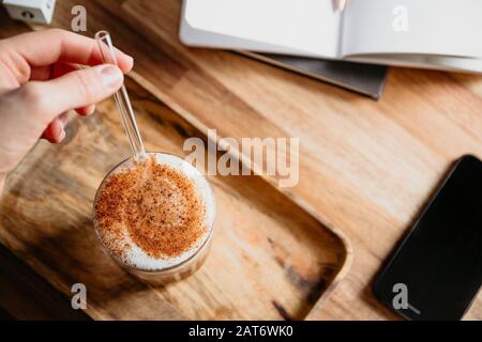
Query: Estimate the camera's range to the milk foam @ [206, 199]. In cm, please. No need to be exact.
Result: 54
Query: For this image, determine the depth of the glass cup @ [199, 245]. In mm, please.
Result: 525
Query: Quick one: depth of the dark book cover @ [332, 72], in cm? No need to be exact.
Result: 62
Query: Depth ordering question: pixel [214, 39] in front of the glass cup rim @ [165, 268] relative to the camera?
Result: no
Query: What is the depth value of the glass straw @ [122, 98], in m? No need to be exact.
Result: 0.54
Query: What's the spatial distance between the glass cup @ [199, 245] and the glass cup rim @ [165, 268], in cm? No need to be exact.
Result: 3
